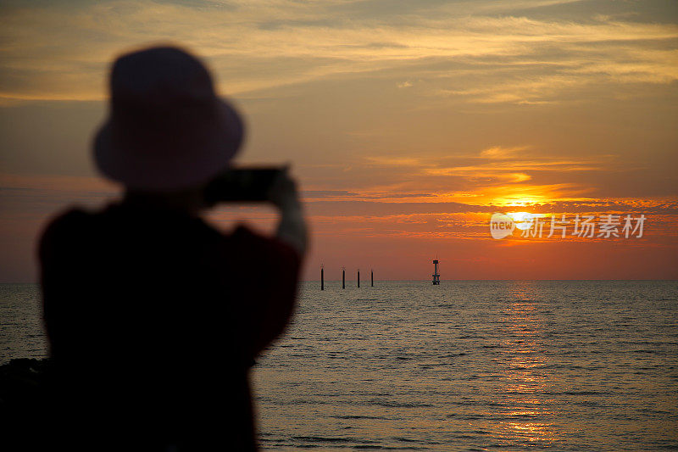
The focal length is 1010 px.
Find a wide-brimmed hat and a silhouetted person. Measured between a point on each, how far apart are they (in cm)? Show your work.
Wide-brimmed hat: pixel (165, 123), depth ~ 189.6 cm
Silhouetted person: pixel (164, 275), depth ~ 190.2 cm
Gap in the image plane ~ 28.4 cm
Depth gap = 190.2 - 189.6 = 0.6 cm
Distance = sqrt(gap in the image plane**2 + depth gap**2) = sqrt(28.4**2 + 0.6**2) = 28.4 cm
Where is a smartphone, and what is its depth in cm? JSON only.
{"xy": [242, 185], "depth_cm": 198.3}
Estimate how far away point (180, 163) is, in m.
1.889
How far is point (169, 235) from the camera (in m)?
1.914
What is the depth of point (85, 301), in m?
1.923
